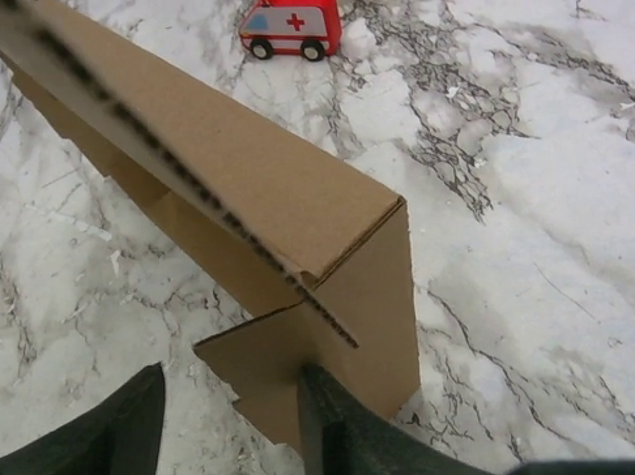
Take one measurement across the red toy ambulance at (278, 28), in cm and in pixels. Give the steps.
True size ~ 6.8 cm
Endpoints: (241, 28), (340, 28)
Size in the image = 340 - 241 = 99 px
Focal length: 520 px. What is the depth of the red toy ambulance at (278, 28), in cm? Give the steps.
Distance from the camera = focal length * true size / size in the image = 520 * 6.8 / 99 = 35.7 cm
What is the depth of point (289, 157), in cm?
13.5
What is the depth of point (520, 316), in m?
0.23
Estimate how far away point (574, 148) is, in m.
0.26
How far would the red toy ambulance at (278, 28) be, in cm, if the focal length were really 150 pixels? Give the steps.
Distance from the camera = focal length * true size / size in the image = 150 * 6.8 / 99 = 10.3 cm
